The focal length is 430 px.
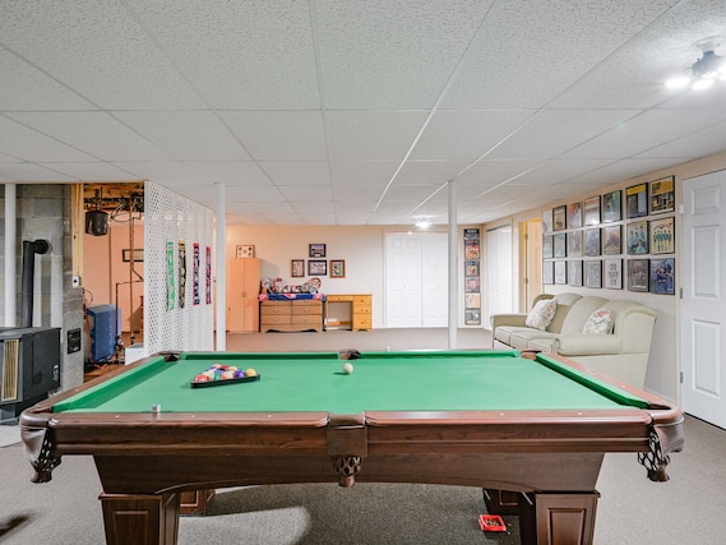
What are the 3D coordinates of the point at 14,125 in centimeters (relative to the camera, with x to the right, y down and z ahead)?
(-230, -97, 275)

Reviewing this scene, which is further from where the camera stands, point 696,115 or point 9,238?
point 9,238

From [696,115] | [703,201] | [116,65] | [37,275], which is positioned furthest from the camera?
[37,275]

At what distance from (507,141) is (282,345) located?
5.61 metres

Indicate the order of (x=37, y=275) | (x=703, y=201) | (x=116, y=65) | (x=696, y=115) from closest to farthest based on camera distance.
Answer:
(x=116, y=65), (x=696, y=115), (x=703, y=201), (x=37, y=275)

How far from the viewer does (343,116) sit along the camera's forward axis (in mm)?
2711

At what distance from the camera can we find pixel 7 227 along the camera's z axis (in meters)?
4.54

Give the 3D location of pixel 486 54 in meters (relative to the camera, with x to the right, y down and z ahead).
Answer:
(0.56, -0.99, 1.95)

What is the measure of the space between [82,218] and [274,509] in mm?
4092

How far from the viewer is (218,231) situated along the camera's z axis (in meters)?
4.64

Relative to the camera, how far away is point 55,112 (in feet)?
8.37

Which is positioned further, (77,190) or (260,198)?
(260,198)

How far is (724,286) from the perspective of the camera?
3.70 m

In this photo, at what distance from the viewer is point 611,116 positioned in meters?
2.79

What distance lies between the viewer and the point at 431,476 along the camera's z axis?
66.6 inches

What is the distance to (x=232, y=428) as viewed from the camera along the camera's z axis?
155 cm

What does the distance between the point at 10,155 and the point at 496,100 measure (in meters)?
3.78

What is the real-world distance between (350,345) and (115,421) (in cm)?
626

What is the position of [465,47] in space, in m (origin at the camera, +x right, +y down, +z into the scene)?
(0.44, -0.98, 1.88)

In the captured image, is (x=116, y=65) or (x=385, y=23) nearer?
(x=385, y=23)

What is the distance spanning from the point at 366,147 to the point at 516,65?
1493 millimetres

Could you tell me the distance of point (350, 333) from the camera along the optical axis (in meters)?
9.04

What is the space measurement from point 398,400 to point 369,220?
6.67 m
